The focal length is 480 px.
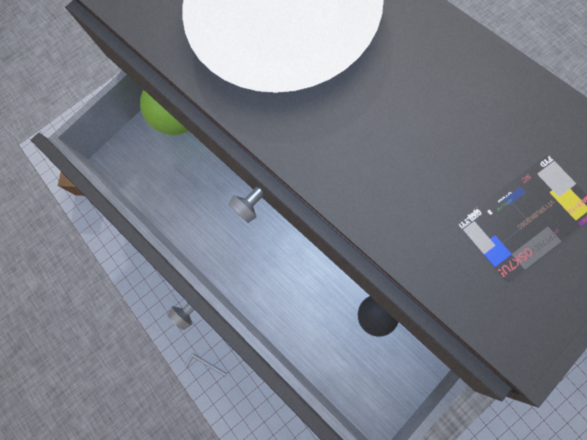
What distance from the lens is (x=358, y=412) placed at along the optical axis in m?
0.481

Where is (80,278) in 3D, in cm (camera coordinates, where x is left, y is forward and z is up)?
(64.5, 148.3, -17.7)

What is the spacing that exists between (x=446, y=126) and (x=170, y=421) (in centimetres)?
125.6

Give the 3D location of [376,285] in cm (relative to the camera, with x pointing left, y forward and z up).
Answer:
(-6.1, 34.6, -4.8)

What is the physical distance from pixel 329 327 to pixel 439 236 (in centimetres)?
20.8

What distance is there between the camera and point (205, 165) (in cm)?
57.2

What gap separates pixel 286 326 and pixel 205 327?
160mm

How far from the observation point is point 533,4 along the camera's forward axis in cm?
153.6

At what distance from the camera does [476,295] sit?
12.75 inches

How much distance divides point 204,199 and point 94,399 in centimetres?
108.2

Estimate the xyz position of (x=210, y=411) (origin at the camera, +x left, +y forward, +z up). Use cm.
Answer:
(10.3, 60.1, -23.8)

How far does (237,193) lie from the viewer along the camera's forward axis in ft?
1.830

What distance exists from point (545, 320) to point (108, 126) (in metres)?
0.504

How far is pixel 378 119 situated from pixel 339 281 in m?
0.210

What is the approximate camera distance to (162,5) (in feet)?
1.369

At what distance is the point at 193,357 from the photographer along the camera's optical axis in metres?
0.617

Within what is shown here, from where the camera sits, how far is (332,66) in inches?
14.31

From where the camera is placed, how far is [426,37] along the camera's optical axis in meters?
0.379
